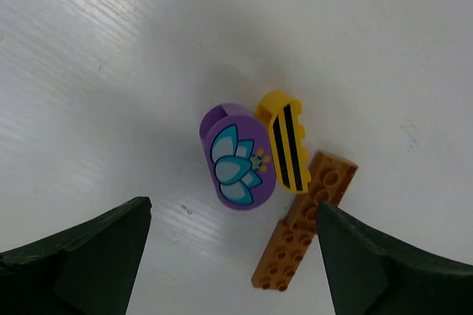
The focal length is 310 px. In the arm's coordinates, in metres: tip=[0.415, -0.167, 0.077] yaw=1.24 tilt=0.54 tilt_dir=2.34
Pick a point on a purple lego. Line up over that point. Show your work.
Purple lego: at (234, 137)
Where the gripper would land: (217, 176)
Error right in the image: about 0.010 m
Error up in the image: about 0.023 m
Image right, in the arm's axes = (cos(yaw), sin(yaw)) = (cos(1.24), sin(1.24)) = (0.325, 0.946)
Image up, in the arm's axes = (-sin(yaw), cos(yaw)) = (-0.946, 0.325)
Move = error right * image right + error up * image up = 0.010 * (0.325, 0.946) + 0.023 * (-0.946, 0.325) = (-0.019, 0.017) m
Target = tip + move = (0.415, -0.167) + (-0.019, 0.017) = (0.396, -0.150) m
Length of the move = sqrt((-0.019)^2 + 0.017^2) = 0.025 m
Lined up before the move (within 0.02 m)? 0.025 >= 0.02, so no
